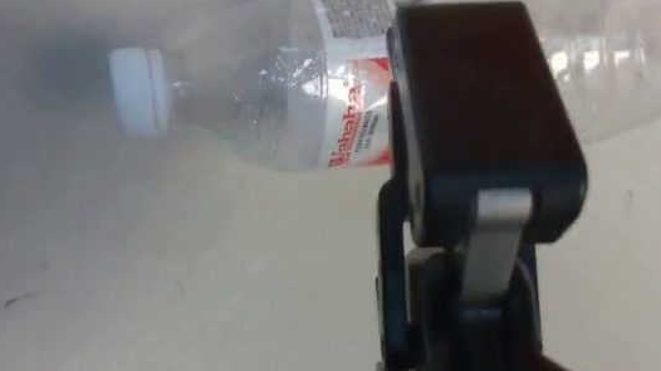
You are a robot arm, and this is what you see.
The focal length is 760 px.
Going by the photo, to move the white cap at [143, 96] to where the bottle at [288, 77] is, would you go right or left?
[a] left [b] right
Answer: b
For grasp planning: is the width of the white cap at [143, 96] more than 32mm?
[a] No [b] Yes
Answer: a
